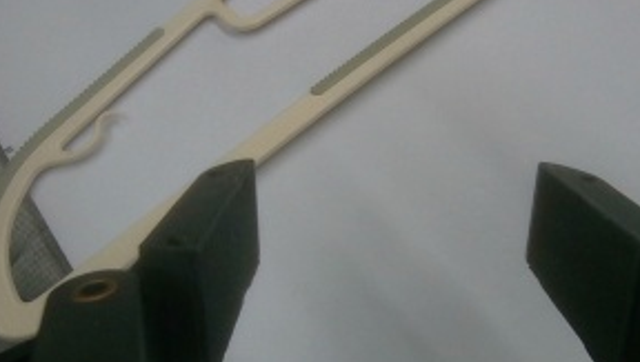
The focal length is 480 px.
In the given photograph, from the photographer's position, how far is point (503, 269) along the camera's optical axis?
0.542 ft

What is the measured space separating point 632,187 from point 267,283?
140 mm

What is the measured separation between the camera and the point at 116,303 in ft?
0.214

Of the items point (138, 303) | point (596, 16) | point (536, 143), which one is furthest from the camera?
point (596, 16)

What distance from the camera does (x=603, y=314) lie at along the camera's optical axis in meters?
0.075

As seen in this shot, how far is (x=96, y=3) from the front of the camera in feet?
0.759

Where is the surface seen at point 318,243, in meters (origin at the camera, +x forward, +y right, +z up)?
(0.173, 0.000, -0.022)

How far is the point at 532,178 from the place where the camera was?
18.0 cm

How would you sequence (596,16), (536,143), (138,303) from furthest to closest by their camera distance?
1. (596,16)
2. (536,143)
3. (138,303)

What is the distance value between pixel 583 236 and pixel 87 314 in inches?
3.02

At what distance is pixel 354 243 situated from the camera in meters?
0.173

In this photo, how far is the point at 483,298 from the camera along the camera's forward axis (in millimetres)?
162

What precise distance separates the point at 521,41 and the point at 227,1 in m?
0.137

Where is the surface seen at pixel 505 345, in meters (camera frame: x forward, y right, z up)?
(0.155, 0.060, -0.053)

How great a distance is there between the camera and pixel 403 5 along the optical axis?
0.727ft

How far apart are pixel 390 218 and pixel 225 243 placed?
0.104 meters

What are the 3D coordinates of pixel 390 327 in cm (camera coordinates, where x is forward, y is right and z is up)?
(16.0, 2.3, -4.8)

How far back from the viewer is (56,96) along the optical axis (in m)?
0.208

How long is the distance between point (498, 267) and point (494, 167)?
0.129 feet

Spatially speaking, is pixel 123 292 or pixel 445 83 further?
pixel 445 83

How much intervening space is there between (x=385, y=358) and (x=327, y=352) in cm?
1.9

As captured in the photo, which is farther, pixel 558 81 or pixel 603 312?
pixel 558 81

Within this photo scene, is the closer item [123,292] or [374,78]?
[123,292]
